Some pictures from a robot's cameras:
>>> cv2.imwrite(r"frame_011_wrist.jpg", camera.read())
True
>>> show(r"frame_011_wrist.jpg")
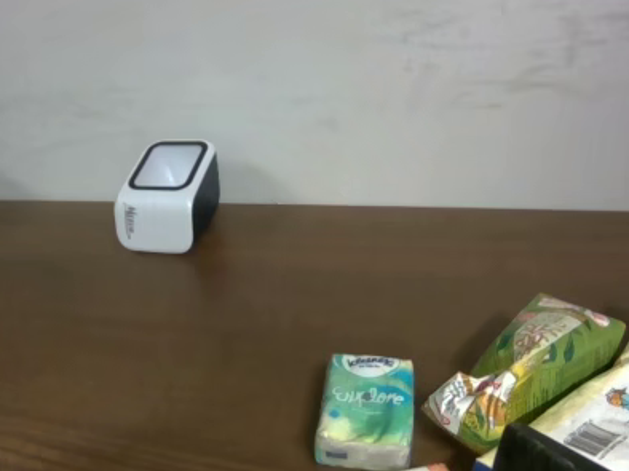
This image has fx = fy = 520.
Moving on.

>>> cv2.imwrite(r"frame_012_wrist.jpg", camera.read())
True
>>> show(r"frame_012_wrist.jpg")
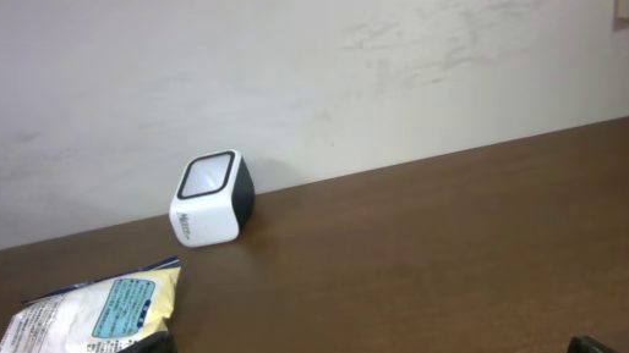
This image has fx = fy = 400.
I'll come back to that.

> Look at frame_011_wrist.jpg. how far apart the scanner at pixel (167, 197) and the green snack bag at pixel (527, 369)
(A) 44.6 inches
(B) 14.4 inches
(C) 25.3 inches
(B) 14.4 inches
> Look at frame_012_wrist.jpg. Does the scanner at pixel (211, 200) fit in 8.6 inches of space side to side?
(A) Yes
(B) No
(A) Yes
